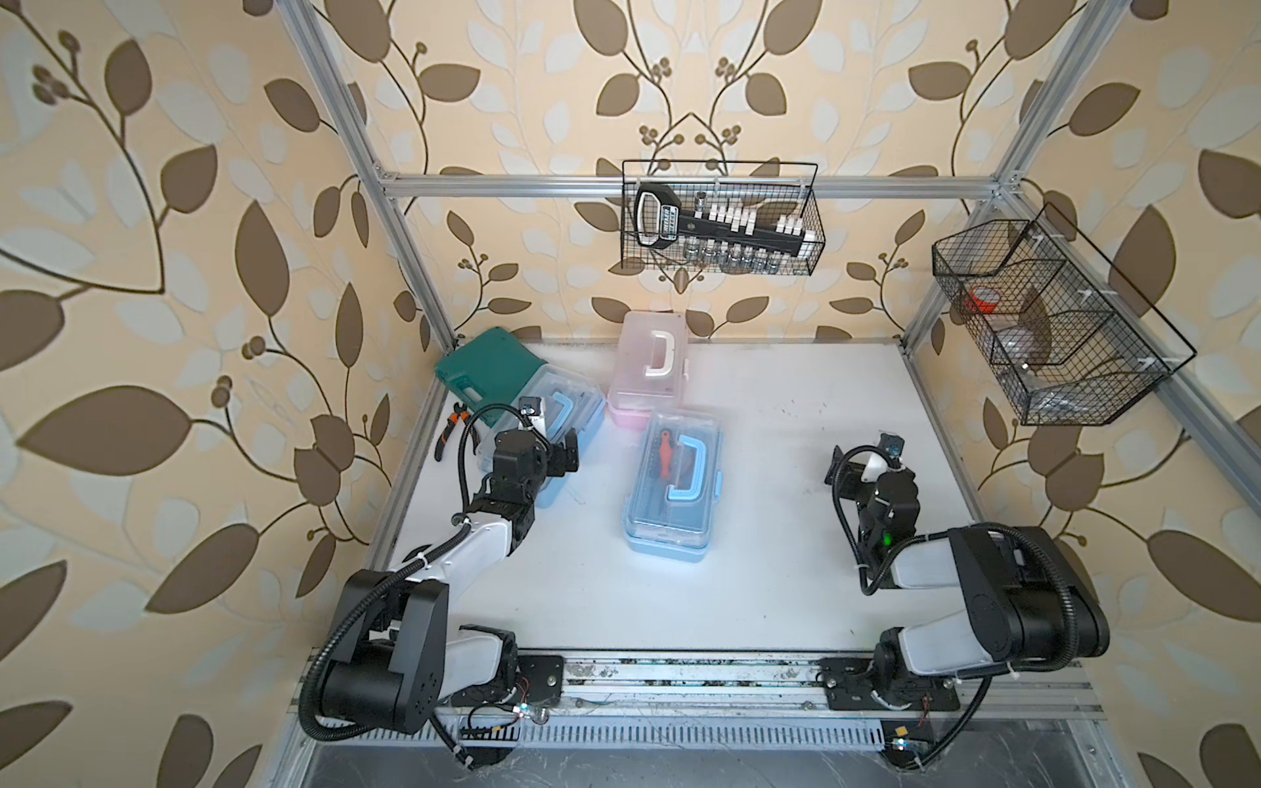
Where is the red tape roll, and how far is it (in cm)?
(982, 300), 82.3 cm
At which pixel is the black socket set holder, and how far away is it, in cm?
(708, 234), 87.2 cm
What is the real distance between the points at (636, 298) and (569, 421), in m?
0.381
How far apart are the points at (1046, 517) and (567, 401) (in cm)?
88.6
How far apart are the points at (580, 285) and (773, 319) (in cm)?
48.2
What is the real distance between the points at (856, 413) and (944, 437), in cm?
21.5
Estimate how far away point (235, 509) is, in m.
0.642
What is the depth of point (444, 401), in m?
1.130
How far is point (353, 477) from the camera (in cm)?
88.8
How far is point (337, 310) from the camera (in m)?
0.843
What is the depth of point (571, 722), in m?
0.722
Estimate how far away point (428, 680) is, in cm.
43.6
